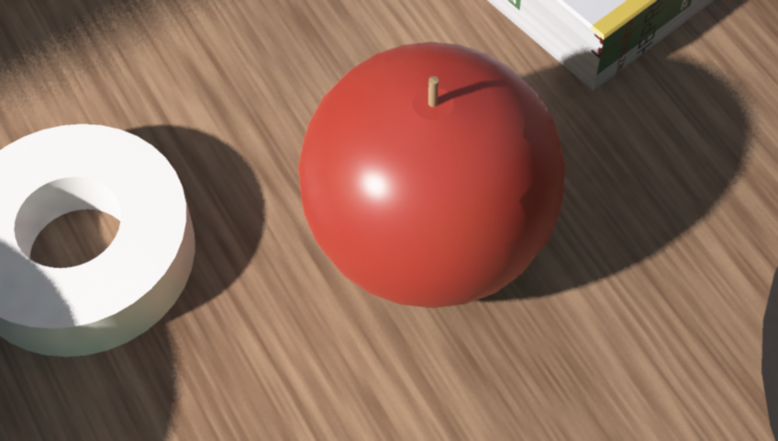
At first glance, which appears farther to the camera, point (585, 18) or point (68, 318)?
point (585, 18)

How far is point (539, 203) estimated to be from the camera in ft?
1.18

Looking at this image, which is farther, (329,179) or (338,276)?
(338,276)

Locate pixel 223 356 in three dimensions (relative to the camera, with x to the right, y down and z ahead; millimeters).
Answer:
(-49, 40, 392)

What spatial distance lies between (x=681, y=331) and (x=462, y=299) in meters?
0.07

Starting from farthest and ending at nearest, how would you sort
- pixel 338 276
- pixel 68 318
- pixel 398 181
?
1. pixel 338 276
2. pixel 68 318
3. pixel 398 181

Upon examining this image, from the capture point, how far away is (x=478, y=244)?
35.1 cm

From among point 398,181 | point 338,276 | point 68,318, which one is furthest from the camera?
point 338,276

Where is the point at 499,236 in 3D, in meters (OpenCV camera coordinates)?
(0.030, 0.004, 0.352)

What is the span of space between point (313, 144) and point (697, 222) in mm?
129

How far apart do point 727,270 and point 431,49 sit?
11.7 cm

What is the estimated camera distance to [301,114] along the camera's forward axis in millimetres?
437

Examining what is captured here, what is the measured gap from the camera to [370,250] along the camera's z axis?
0.35m

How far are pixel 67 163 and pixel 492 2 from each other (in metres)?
0.16

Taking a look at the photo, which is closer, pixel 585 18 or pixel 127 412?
pixel 127 412

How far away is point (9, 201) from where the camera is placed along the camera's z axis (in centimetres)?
39.9

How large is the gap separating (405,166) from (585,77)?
11.5cm

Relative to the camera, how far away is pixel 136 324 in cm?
39.1

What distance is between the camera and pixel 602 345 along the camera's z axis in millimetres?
392

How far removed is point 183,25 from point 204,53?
0.01 m

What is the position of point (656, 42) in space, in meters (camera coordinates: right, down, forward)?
(0.091, -0.060, 0.449)

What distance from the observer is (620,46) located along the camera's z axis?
429 mm

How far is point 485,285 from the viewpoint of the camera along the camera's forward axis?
365mm
